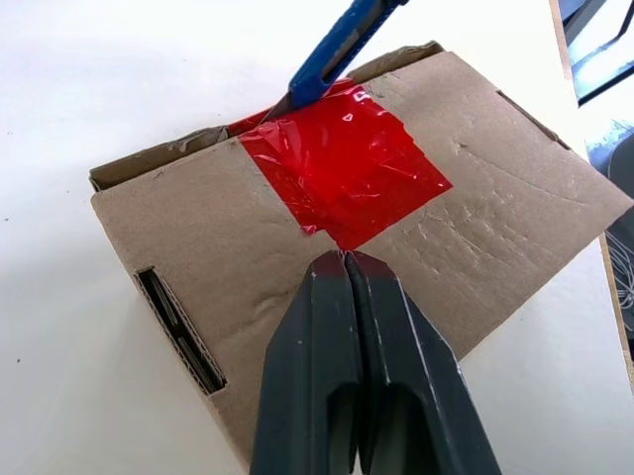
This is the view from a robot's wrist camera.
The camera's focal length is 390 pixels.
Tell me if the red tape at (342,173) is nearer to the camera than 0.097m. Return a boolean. false
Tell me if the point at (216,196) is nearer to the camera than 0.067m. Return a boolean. false
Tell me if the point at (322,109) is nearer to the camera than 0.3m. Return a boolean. true
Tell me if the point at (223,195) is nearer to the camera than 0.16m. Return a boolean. true
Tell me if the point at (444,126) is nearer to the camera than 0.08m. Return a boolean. false
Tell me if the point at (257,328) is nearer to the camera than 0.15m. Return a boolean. true
